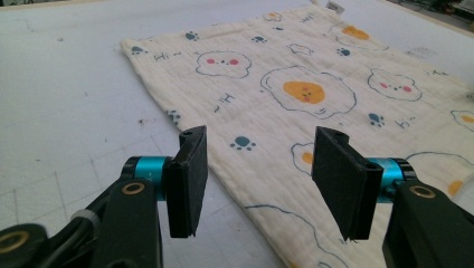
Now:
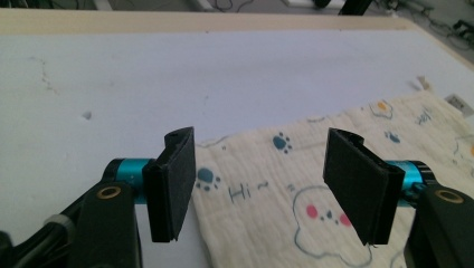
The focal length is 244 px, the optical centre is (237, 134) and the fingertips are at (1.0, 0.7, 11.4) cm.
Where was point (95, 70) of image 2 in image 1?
[62, 21]
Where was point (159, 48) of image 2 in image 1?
[105, 7]
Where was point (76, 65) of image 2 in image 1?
[49, 20]
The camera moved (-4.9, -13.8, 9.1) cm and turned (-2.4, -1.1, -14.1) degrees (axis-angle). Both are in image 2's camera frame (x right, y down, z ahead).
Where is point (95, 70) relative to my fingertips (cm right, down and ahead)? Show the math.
Same point in image 1: (62, 21)
Lens distortion: small
With the camera's turn undone = (62, 21) rotated by (2.4, 1.1, 14.1) degrees = (99, -30)
Parallax in y = -30 - 70 = -100 px
Pixels from centre = -30 - 134 = -164 px
Depth = (focal length * move down - pixels from centre * move ahead) / parallax = (244 * (-13.8) - (-164) * 9.1) / (-100) = (-3367.2 - (-1492.4)) / (-100) = -1874.8 / (-100) = 18.7 cm
Right of the camera = (x - centre x) * depth / focal length = (95 - 237) * 18.7 / 244 = -10.9 cm
Down from the camera = (y - centre y) * depth / focal length = (70 - 134) * 18.7 / 244 = -4.9 cm
Offset = (right, down, depth) - fingertips = (-10.9, -4.9, 18.7) - (1.0, 0.7, 11.4) = (-11.9, -5.6, 7.3) cm
Is that point where the fingertips would close? no
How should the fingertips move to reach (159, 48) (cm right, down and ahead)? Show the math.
Same point in image 1: (105, 7)
Lens distortion: small
With the camera's turn undone = (105, 7) rotated by (2.4, 1.1, 14.1) degrees = (144, -34)
Parallax in y = -34 - 48 = -82 px
Pixels from centre = -34 - 134 = -168 px
Depth = (focal length * move down - pixels from centre * move ahead) / parallax = (244 * (-13.8) - (-168) * 9.1) / (-82) = (-3367.2 - (-1528.8)) / (-82) = -1838.4 / (-82) = 22.4 cm
Right of the camera = (x - centre x) * depth / focal length = (159 - 237) * 22.4 / 244 = -7.2 cm
Down from the camera = (y - centre y) * depth / focal length = (48 - 134) * 22.4 / 244 = -7.9 cm
Offset = (right, down, depth) - fingertips = (-7.2, -7.9, 22.4) - (1.0, 0.7, 11.4) = (-8.2, -8.6, 11.0) cm
Is that point where the fingertips would close? no
